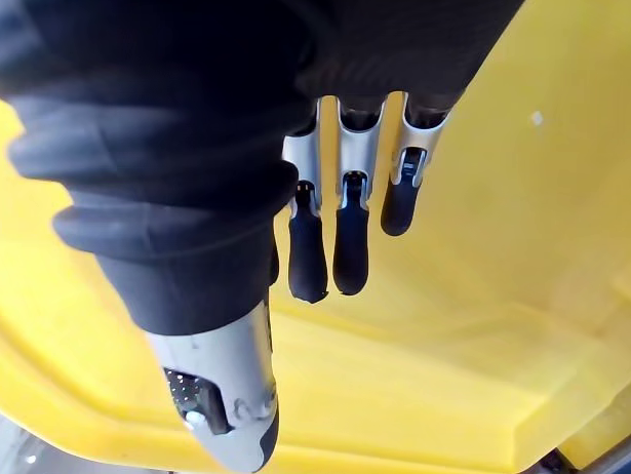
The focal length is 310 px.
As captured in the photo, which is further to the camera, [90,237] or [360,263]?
[360,263]

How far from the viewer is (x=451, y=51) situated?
0.218 feet

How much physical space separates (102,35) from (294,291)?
0.367 ft

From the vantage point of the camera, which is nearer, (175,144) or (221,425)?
(175,144)

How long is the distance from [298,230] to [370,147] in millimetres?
43

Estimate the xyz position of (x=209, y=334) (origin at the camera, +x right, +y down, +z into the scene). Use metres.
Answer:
(-0.022, 0.021, 0.064)

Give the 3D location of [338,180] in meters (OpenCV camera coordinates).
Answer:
(0.009, -0.024, 0.129)

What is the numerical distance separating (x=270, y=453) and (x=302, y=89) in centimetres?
9.8

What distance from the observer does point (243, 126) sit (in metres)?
0.05

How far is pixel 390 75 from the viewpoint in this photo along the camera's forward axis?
72 millimetres

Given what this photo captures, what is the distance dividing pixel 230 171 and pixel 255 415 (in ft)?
0.20

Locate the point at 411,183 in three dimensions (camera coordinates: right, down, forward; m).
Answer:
(0.039, -0.022, 0.129)

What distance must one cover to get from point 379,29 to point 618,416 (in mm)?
253

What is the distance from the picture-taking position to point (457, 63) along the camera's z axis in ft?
0.23

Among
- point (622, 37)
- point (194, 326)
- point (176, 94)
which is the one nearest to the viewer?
point (176, 94)

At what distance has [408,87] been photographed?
0.263 feet

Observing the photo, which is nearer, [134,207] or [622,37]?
[134,207]

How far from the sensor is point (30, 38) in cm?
3.7

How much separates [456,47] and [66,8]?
66 mm

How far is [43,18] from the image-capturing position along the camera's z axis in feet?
0.12

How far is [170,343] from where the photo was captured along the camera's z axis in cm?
6.2

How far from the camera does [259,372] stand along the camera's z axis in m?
0.07

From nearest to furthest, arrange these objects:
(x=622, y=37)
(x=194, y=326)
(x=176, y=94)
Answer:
(x=176, y=94)
(x=194, y=326)
(x=622, y=37)
